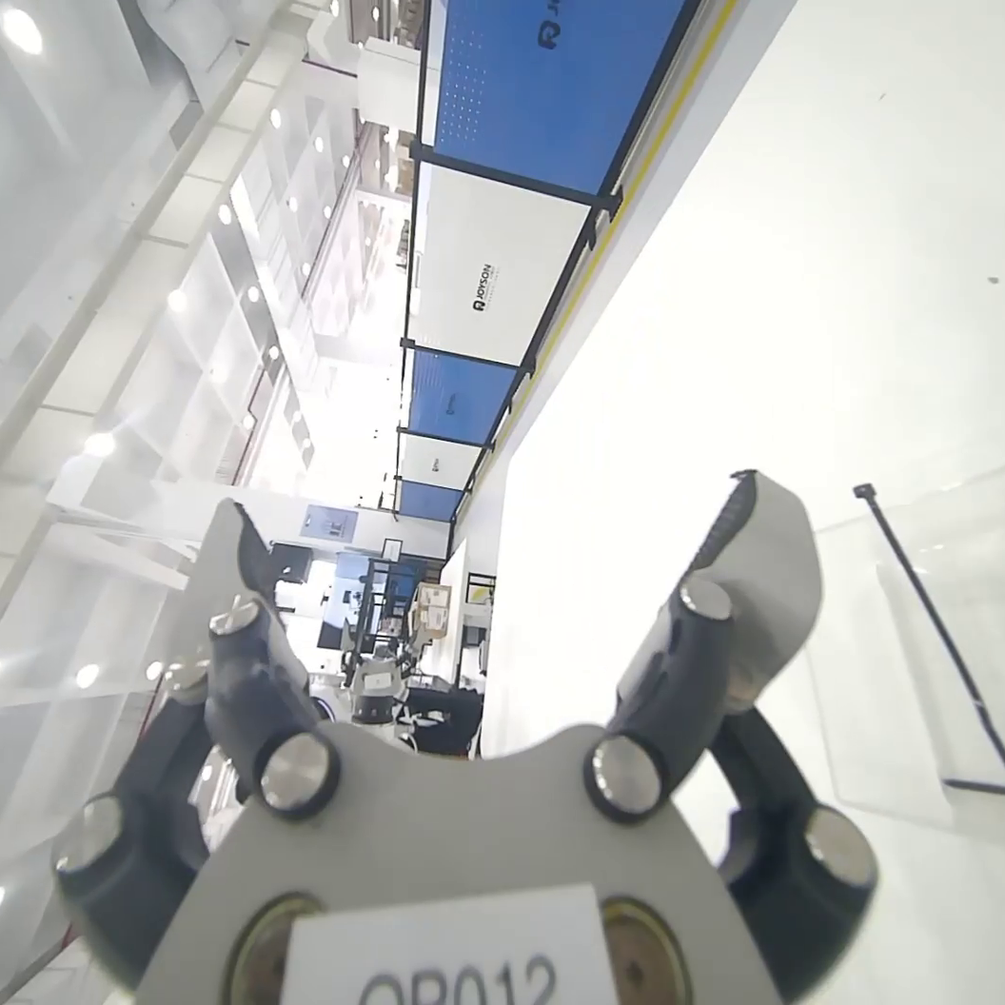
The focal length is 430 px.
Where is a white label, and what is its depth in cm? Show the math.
Pixel: (534, 947)
Edges: (290, 945), (605, 945)
Size in the image = 605 - 290 = 315 px
True size ≈ 3.2 cm
Distance = focal length × true size / size in the image = 430 × 3.2 / 315 = 4.4 cm
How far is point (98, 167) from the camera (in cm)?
276.0
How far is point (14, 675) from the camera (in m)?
2.984
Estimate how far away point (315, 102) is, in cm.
445.7
